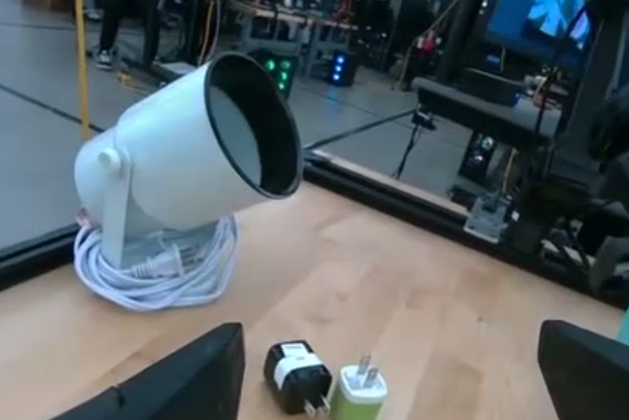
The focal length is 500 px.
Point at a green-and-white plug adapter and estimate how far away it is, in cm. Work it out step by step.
Position in the image: (359, 399)
Opposite edges: (335, 385), (382, 406)
Apparent size = sqrt((382 - 335)**2 + (406 - 385)**2) = 51 px
True size ~ 3.3 cm
Distance from the camera = focal length * true size / apparent size = 500 * 3.3 / 51 = 32.4 cm
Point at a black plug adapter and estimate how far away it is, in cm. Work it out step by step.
Position in the image: (297, 374)
Opposite edges: (281, 344), (316, 413)
Apparent size = sqrt((316 - 281)**2 + (413 - 344)**2) = 77 px
True size ~ 5.1 cm
Distance from the camera = focal length * true size / apparent size = 500 * 5.1 / 77 = 33.1 cm
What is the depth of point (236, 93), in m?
0.396
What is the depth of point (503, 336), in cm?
50.7
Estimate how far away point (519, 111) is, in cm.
112.5
